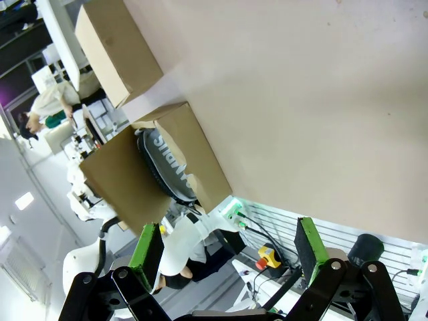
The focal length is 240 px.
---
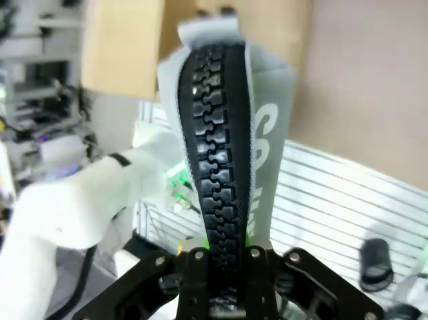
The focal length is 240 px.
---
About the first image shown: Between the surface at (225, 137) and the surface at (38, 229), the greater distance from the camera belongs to the surface at (38, 229).
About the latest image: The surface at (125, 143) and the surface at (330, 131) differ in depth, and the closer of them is the surface at (330, 131).
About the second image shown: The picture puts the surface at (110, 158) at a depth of 47 cm.
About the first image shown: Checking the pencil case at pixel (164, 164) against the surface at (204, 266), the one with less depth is the pencil case at pixel (164, 164).
